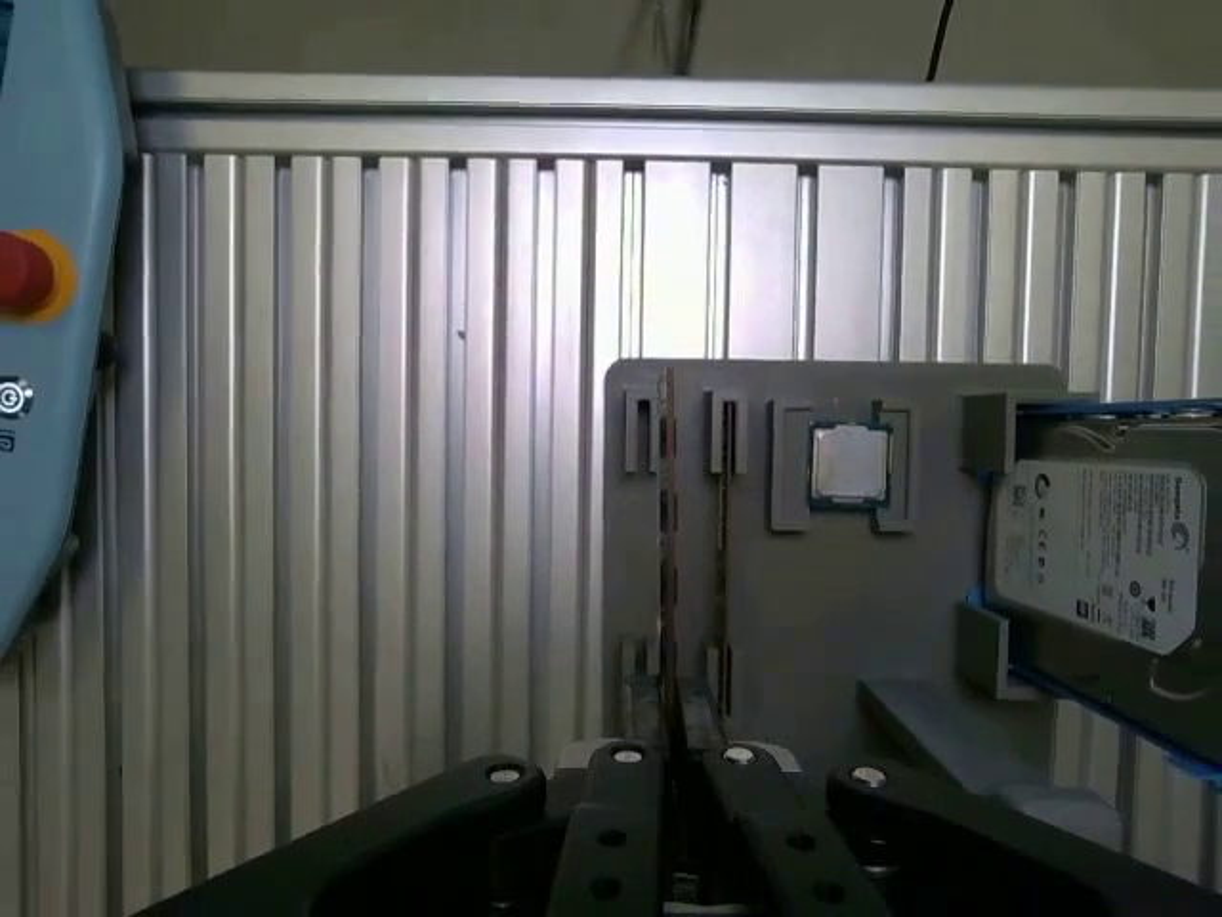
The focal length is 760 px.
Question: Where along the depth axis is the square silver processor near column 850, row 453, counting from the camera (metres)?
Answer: Its depth is about 0.323 m.

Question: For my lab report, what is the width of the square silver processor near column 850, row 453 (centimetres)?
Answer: Something like 3.3 cm.

